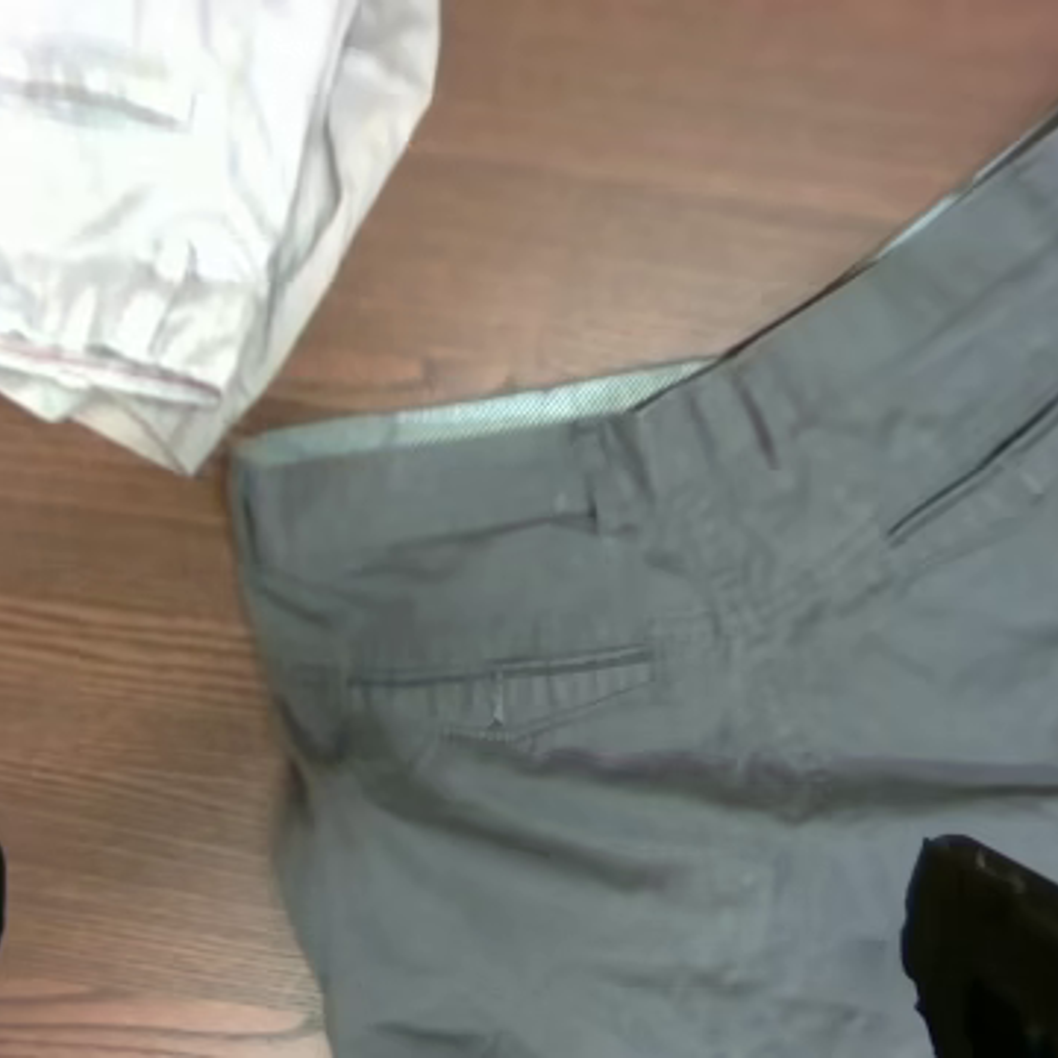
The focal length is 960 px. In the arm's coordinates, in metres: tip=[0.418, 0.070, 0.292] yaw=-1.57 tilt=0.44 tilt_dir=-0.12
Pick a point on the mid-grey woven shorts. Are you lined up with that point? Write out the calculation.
Mid-grey woven shorts: at (915, 574)
Spot straight below the gripper: (417, 593)
Error right in the image ~ 0.216 m
Error up in the image ~ 0.009 m
Image right, in the arm's axes = (cos(yaw), sin(yaw)) = (cos(-1.57), sin(-1.57)) = (0.001, -1.000)
Image up, in the arm's axes = (-sin(yaw), cos(yaw)) = (1.000, 0.001)
Move = error right * image right + error up * image up = 0.216 * (0.001, -1.000) + 0.009 * (1.000, 0.001) = (0.009, -0.216) m
New position = tip + move = (0.418, 0.070) + (0.009, -0.216) = (0.427, -0.146) m
Length of the move = sqrt(0.009**2 + (-0.216)**2) = 0.216 m
Lined up (within 0.02 m)? 0.216 >= 0.02, so no
